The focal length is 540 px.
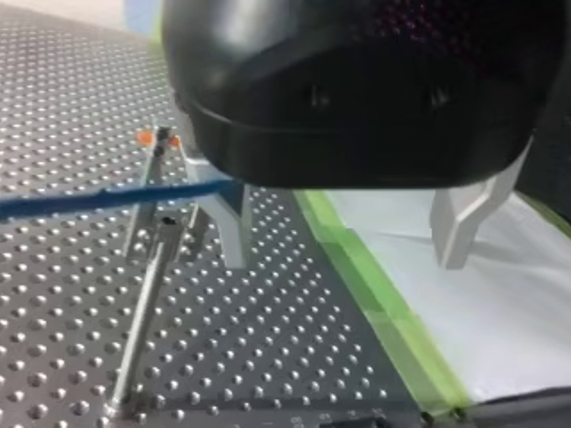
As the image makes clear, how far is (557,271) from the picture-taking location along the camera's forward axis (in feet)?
2.100

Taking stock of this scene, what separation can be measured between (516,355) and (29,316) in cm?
37.2

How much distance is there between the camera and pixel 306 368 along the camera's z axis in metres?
0.358

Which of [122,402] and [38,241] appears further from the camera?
[38,241]

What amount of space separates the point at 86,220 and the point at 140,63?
1.216 ft

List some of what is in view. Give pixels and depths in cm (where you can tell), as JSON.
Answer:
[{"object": "cable", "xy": [52, 205]}, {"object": "thin upright post", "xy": [143, 312], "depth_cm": 25.5}]

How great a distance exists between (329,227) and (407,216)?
0.441 ft

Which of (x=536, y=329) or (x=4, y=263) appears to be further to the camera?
(x=536, y=329)

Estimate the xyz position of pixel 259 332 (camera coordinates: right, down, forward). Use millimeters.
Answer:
(-18, 82, 372)

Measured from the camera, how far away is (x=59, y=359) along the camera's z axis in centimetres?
30.4

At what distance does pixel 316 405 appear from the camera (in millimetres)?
335

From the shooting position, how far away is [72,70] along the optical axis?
631mm

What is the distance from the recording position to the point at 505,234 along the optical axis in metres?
0.672

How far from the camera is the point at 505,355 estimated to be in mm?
445

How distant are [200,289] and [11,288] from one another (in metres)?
0.119

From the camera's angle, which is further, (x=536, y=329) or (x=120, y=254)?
(x=536, y=329)

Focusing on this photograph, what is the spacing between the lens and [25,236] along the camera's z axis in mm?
379

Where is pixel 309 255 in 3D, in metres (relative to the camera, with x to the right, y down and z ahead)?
(0.021, 0.037, 0.472)
